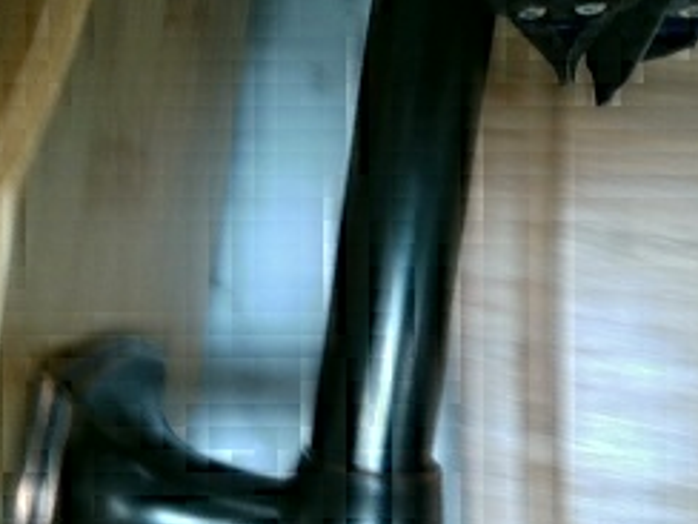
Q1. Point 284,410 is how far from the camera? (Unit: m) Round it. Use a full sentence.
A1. The camera sees point 284,410 at a depth of 0.23 metres.

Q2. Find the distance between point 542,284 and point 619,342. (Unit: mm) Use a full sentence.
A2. The distance from point 542,284 to point 619,342 is 22 millimetres.

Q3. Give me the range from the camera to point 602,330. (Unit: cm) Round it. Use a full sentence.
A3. The camera is separated from point 602,330 by 20 centimetres.

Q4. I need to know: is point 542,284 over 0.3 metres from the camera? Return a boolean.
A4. false

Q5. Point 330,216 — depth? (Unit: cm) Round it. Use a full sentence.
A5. Along the camera's viewing axis, point 330,216 is 23 centimetres out.

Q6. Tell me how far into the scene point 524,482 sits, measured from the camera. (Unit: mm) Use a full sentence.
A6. Seen from the camera, point 524,482 lies at a depth of 206 millimetres.

